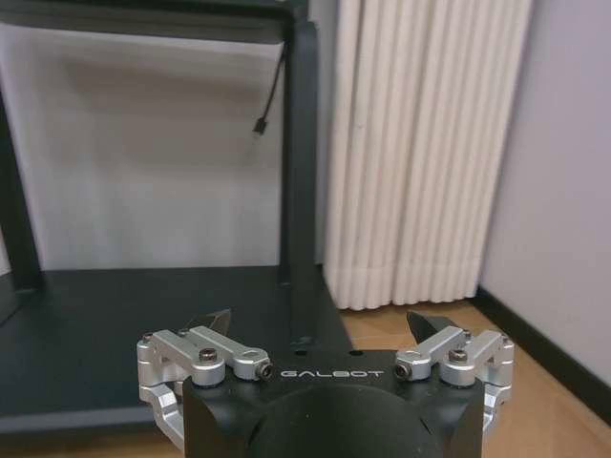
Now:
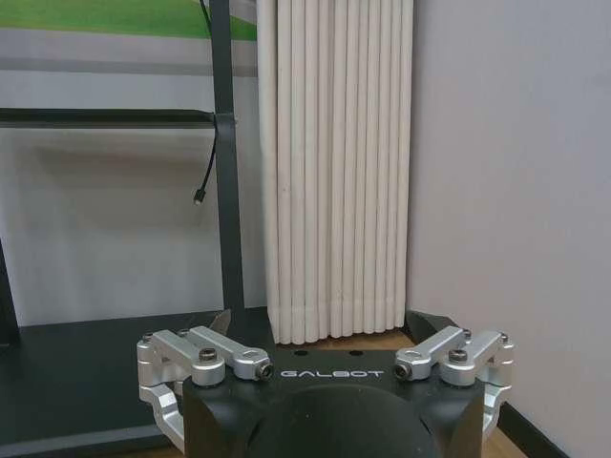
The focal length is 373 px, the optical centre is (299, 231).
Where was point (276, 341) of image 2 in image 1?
[334, 305]
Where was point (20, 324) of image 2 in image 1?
[43, 268]
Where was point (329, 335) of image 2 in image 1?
[392, 302]
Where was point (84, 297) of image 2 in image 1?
[115, 241]
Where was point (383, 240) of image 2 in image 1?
[467, 197]
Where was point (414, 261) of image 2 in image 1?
[499, 224]
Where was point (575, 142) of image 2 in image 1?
out of view
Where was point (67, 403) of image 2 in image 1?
[104, 364]
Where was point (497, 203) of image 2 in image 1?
out of view
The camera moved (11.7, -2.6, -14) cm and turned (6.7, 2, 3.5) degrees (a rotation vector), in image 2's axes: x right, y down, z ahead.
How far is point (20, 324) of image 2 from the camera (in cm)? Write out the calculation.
In image 1: (43, 268)
Lens distortion: small
With the camera's turn undone = (43, 268) rotated by (-6.7, -2, -3.5) degrees = (22, 331)
Parallax in y = 331 - 324 = 7 px, too small to triangulate
Depth by eye: about 94.0 cm
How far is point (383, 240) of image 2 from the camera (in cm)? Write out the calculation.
In image 1: (467, 197)
Lens distortion: small
With the camera's turn undone = (467, 197) rotated by (-6.7, -2, -3.5) degrees = (450, 231)
Parallax in x = 450 - 383 = 67 px
Pixels from centre = 450 - 299 = 151 px
Depth = (focal length * move right - pixels from centre * move ahead) / parallax = (373 * 11.7 - 151 * (-14)) / 67 = (4364.1 - (-2114)) / 67 = 6478.1 / 67 = 96.7 cm
